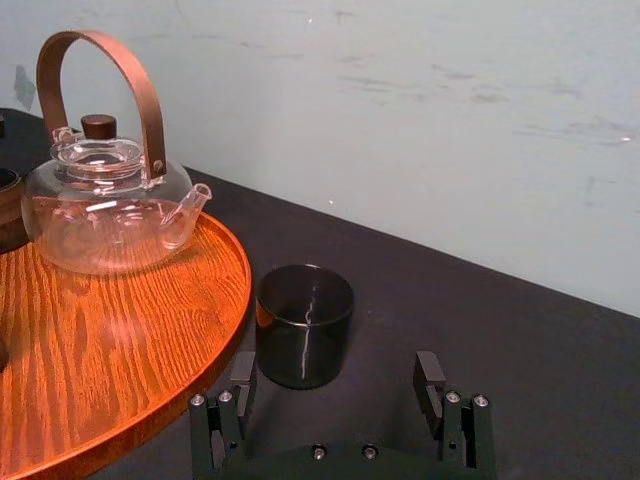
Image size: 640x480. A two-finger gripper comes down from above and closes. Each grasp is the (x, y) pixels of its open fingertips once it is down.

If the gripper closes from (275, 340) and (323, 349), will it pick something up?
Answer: No

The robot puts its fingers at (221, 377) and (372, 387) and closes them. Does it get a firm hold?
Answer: No

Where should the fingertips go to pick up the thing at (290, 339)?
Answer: [[241, 319], [363, 332]]

